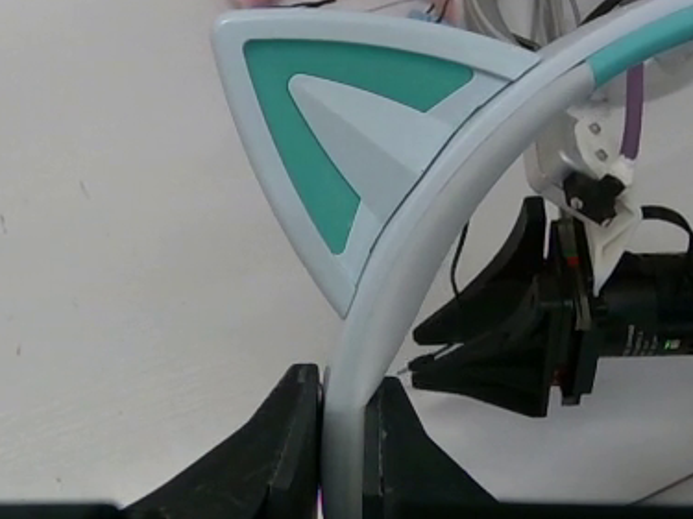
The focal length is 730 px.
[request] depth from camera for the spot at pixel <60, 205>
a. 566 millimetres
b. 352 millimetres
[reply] a.
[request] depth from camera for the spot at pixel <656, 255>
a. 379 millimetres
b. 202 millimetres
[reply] a.
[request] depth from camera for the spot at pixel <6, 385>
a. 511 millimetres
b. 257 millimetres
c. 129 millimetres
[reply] a.
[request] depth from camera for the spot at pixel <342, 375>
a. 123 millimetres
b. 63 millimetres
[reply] a.
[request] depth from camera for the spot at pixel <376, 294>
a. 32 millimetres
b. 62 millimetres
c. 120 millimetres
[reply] c.
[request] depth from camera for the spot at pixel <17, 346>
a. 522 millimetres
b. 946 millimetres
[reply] a.
